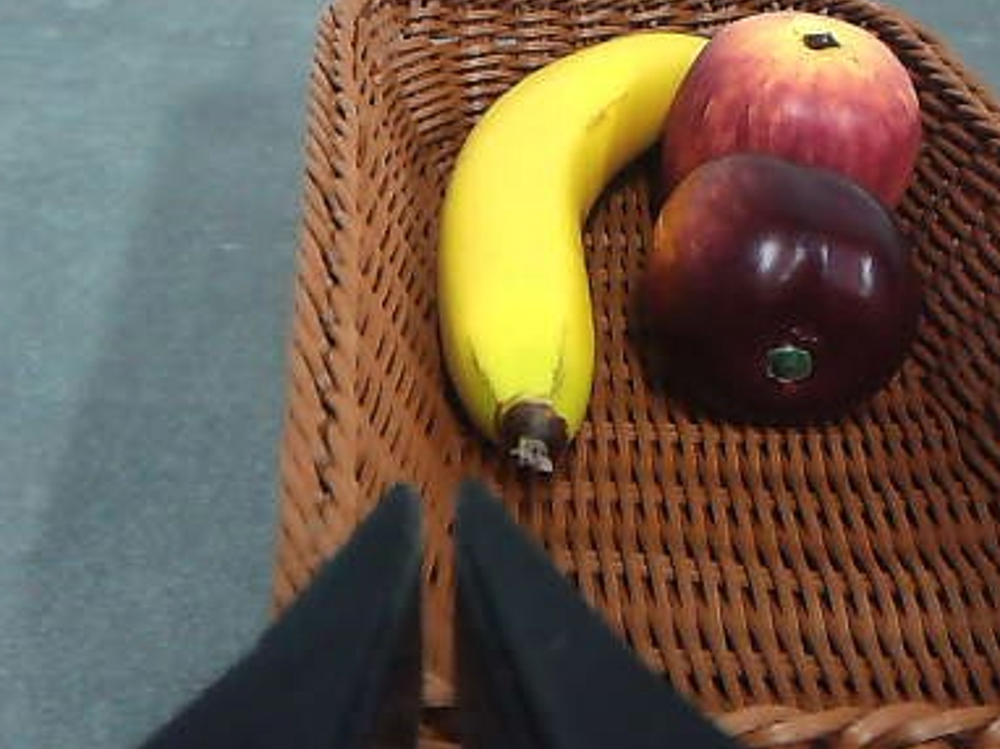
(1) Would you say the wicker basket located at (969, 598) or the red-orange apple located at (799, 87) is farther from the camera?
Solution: The red-orange apple
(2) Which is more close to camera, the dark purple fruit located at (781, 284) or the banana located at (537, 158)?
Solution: The dark purple fruit
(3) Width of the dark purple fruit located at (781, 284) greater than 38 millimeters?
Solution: Yes
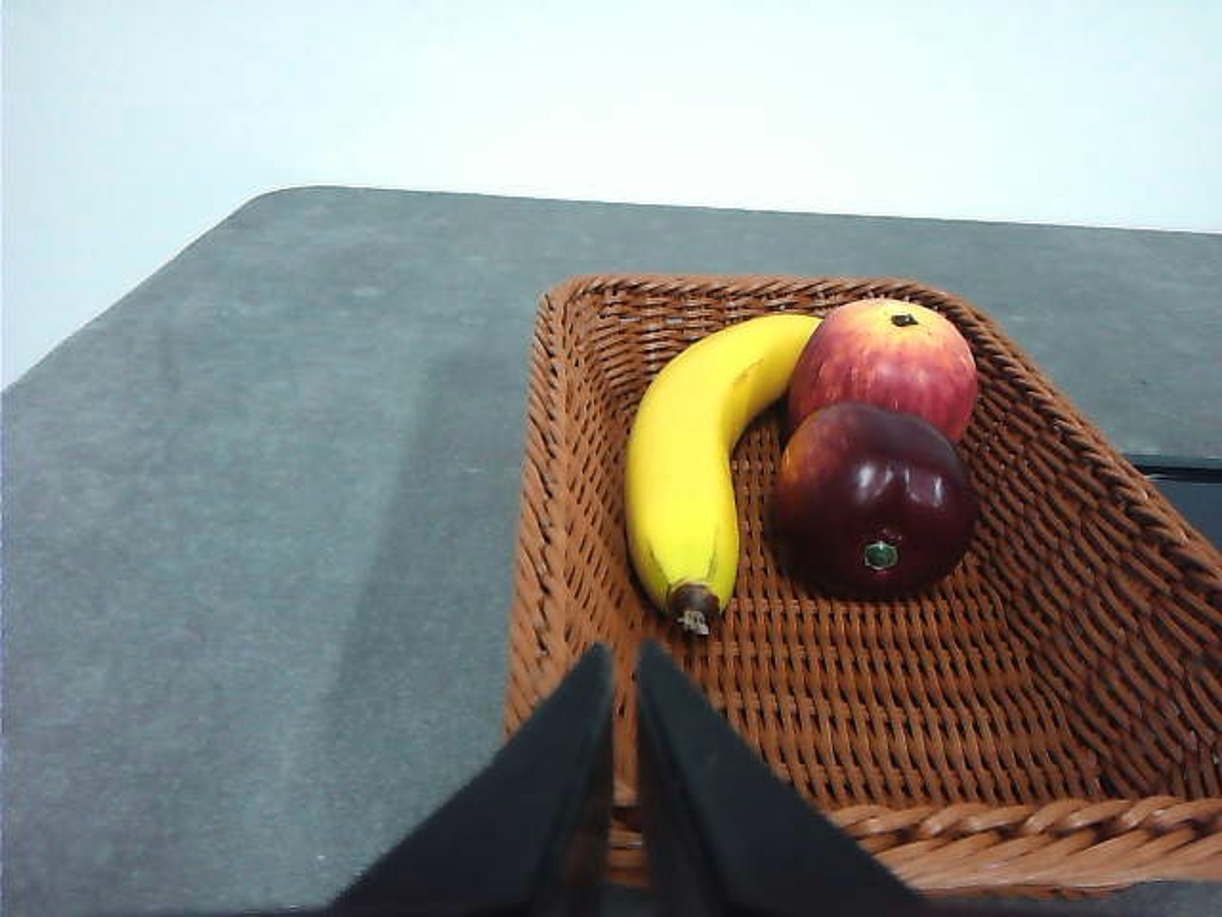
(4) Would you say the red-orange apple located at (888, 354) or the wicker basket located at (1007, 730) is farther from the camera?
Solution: The red-orange apple
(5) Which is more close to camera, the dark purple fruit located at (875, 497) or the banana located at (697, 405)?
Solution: The dark purple fruit
